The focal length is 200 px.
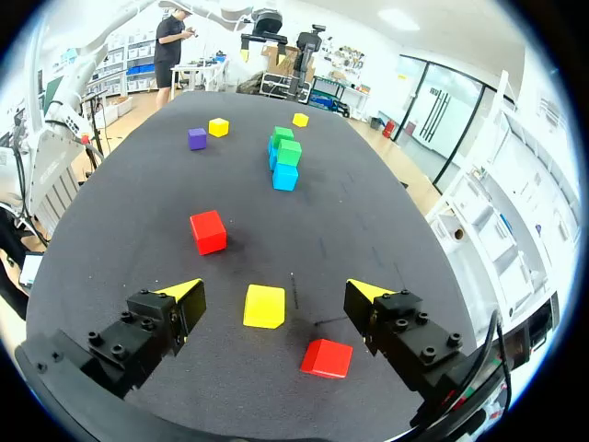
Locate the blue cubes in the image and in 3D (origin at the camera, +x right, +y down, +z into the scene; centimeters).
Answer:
(283, 178), at (0.2, -5.3, 27.7)

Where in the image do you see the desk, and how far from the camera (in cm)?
(139, 212), 19.9 cm

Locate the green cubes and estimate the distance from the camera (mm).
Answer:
[290, 153], 268 mm

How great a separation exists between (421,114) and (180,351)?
15.021ft

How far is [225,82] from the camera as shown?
3446 mm

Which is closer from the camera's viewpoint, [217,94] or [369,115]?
[217,94]

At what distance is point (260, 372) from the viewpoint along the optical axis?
0.123 metres

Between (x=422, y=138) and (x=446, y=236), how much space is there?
306.8cm

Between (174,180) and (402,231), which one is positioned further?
(402,231)

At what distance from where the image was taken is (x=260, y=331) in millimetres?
150

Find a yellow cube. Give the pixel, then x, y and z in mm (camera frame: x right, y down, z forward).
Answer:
(264, 307), at (-14, 72, 139)

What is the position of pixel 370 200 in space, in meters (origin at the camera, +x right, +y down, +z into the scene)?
(0.164, -0.027, 0.337)

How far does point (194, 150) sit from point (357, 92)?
4692 millimetres

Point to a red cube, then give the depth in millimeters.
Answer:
[327,357], 117 millimeters

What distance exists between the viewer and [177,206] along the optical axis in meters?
0.221

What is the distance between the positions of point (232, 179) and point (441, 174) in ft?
12.097

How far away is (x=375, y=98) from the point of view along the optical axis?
3.729 meters

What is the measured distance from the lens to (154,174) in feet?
0.820

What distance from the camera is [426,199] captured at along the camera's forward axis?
2215 millimetres

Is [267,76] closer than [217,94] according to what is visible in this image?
No

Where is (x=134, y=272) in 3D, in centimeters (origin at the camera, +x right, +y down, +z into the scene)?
(-15.0, 5.9, 15.0)

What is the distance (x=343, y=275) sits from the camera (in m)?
0.211
